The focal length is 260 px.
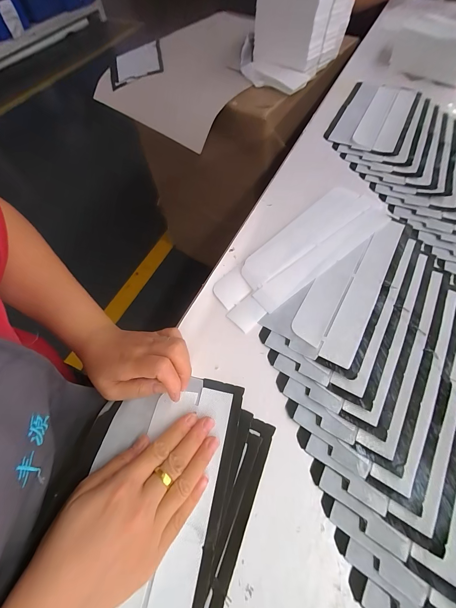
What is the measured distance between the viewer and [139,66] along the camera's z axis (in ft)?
2.454

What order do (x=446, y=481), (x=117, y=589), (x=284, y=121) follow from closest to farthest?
(x=117, y=589) < (x=446, y=481) < (x=284, y=121)

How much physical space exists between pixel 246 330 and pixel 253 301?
36 millimetres

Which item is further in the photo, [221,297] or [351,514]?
[221,297]

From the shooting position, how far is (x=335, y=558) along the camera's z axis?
0.202 meters

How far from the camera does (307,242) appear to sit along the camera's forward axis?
33.2 centimetres

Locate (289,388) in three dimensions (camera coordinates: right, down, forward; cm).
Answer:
(6.1, 8.5, 25.8)

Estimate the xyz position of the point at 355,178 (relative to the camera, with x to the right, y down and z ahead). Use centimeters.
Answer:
(19.7, -19.3, 39.8)

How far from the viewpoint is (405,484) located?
21.4cm

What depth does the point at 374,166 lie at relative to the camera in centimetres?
40.3

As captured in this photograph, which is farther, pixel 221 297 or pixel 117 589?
pixel 221 297

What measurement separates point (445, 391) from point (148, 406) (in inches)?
11.11

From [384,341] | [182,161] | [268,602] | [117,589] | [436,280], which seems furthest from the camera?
[182,161]

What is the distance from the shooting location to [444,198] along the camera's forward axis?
0.352 meters

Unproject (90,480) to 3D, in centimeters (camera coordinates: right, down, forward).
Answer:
(-10.4, 13.4, 19.5)

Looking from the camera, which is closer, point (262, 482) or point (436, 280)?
point (262, 482)

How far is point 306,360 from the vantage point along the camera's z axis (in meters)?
0.267

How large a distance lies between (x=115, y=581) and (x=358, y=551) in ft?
0.587

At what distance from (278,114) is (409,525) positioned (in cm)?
67.6

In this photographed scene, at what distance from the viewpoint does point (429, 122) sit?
0.435m

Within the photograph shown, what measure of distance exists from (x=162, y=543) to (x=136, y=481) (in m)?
0.046

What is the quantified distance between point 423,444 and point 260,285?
21.3 centimetres

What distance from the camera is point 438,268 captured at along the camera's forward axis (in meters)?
0.319
